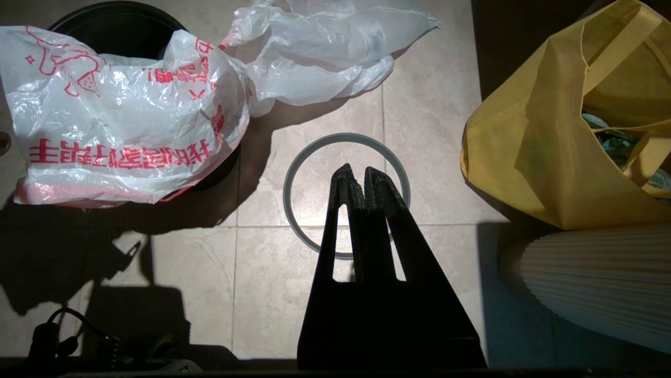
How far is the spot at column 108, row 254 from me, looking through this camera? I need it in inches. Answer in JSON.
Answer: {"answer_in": 25.5}
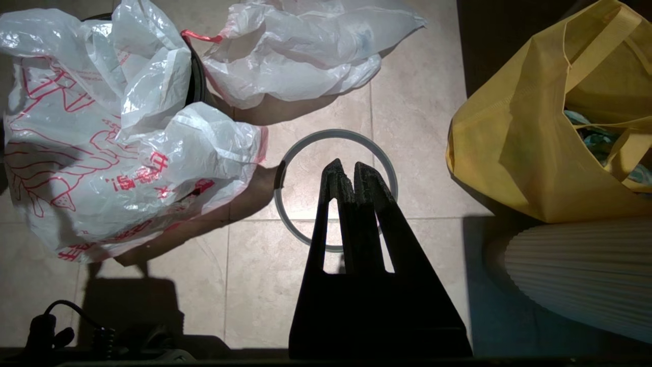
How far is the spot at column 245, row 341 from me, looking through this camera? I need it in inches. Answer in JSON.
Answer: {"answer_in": 23.9}
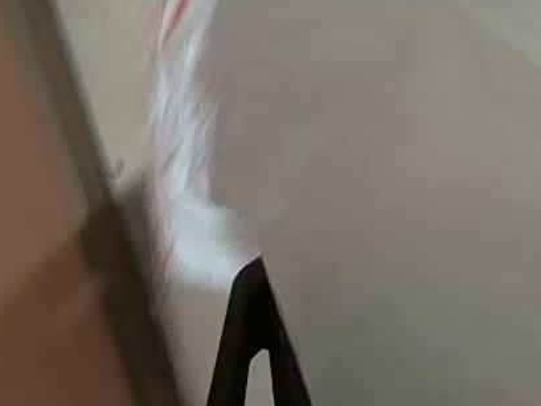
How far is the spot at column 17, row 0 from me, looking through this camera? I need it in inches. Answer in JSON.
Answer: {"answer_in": 20.5}
